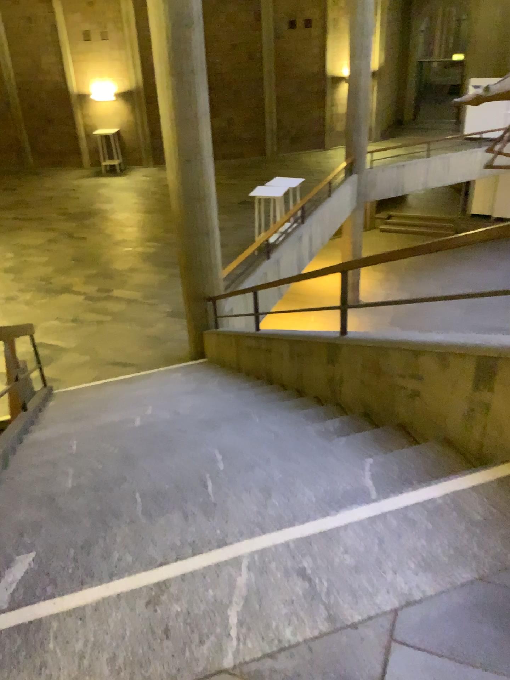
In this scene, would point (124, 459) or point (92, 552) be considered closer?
point (92, 552)

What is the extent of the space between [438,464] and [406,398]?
0.47 metres

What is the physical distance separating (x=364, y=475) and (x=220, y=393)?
246cm

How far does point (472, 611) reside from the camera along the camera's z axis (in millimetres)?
1438

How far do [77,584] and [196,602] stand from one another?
394 mm

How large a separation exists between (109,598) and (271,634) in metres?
0.45

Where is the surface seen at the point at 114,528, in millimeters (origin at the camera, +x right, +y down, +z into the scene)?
(-501, 703, 2035)

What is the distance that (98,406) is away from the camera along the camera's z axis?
15.4ft

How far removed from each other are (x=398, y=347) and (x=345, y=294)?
32.3 inches

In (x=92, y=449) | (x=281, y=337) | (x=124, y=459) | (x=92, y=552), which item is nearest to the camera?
(x=92, y=552)

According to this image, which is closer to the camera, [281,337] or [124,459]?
[124,459]

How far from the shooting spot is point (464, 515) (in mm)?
1729

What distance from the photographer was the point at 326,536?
5.49 ft

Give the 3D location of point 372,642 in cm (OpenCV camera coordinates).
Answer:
(29, 75, 138)

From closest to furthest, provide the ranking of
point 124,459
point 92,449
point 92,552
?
point 92,552
point 124,459
point 92,449

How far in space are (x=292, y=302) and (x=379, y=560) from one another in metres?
2.70

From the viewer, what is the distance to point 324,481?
219 centimetres

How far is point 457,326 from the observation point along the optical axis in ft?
8.85

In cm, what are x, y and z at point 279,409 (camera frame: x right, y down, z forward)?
(16, 48, 357)

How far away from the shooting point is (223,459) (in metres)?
2.68

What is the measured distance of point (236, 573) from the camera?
1581 mm

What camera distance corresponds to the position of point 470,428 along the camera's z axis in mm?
2113
